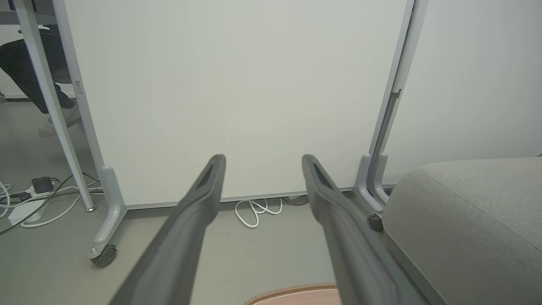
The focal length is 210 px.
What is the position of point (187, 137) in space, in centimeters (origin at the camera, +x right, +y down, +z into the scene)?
(-27.6, -2.7, 68.3)

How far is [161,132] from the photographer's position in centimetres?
66.0

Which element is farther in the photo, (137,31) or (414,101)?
(414,101)

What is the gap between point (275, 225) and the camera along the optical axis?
795mm

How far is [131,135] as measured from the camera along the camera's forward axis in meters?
0.645

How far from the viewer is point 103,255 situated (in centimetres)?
59.3

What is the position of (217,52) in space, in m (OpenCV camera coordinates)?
(-0.156, -0.271, 0.598)

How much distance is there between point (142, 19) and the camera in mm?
532

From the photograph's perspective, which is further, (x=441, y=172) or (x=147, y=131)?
(x=147, y=131)

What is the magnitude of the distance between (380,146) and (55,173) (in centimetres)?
161.1

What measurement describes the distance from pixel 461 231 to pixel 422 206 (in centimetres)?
10.0

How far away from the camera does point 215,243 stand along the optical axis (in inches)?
27.92

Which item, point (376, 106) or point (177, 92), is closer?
point (177, 92)

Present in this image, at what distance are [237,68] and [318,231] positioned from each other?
2.105ft

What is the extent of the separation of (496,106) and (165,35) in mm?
1346

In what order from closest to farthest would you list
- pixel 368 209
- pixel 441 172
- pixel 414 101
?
pixel 441 172
pixel 414 101
pixel 368 209

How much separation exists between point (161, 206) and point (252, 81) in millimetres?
568

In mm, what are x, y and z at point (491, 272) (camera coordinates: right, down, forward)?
(408, 235, 356)

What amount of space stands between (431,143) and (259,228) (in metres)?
0.830

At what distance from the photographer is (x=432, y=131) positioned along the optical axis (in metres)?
0.875

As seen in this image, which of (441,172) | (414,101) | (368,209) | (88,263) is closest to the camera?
(441,172)

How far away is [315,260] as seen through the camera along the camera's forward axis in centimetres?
66.9

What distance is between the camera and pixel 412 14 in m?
0.666
